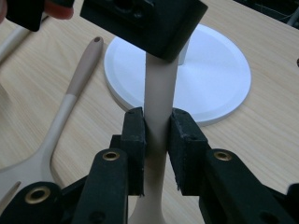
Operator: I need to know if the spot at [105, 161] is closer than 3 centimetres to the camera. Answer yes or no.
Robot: no
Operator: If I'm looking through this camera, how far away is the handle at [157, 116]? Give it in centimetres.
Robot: 8.2 centimetres from the camera.
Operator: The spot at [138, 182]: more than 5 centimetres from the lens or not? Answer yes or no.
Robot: yes
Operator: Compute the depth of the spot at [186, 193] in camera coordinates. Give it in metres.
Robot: It's about 0.080 metres away.
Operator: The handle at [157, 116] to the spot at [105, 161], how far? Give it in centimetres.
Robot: About 2.8 centimetres.
